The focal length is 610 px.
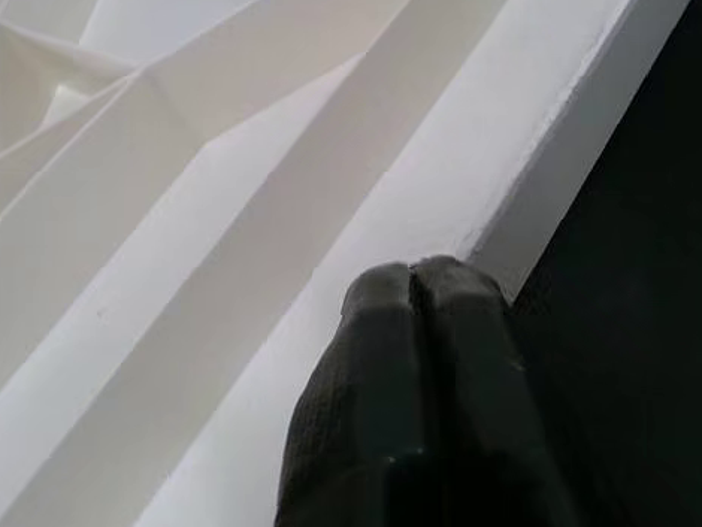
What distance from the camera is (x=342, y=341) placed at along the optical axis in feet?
0.230

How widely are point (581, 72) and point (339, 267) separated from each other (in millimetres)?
59

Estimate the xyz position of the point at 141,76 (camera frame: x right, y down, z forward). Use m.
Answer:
(-0.050, -0.045, 0.145)

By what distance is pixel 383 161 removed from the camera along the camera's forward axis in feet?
0.430

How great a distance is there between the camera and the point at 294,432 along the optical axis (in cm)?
6.6

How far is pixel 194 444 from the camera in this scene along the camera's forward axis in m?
0.117

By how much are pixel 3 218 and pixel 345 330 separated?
0.101m

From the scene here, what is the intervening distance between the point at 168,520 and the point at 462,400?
0.076m

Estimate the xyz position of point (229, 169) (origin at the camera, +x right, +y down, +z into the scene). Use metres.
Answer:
(-0.030, -0.024, 0.152)

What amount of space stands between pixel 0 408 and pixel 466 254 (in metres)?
0.112

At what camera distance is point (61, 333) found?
0.144 meters

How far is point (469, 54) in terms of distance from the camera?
139 mm

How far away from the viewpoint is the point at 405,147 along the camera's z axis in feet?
0.439

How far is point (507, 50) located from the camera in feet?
0.450

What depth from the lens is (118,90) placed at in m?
0.143

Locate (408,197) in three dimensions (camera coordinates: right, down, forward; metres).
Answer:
(0.012, -0.014, 0.129)
